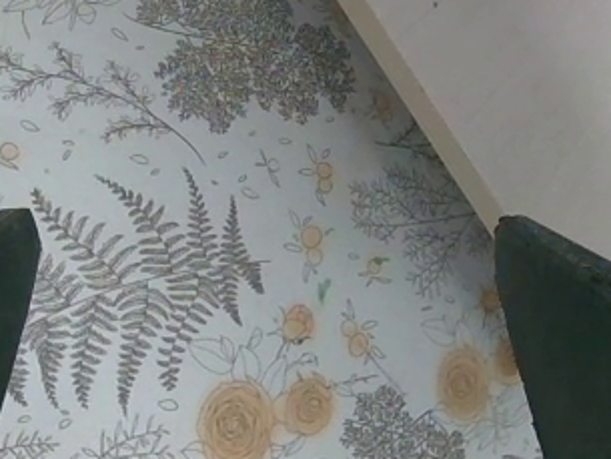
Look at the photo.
Question: How much more depth does the point at column 305, row 25 have than the point at column 79, row 67, in inches? Return JSON.
Answer: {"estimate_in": 3.0}

Question: More than 7 inches between the camera and the point at column 553, row 103? Return JSON.
Answer: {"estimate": true}

Question: the point at column 605, row 413 vs the point at column 539, row 405, which is further away
Return JSON.
Answer: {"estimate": "point at column 539, row 405"}

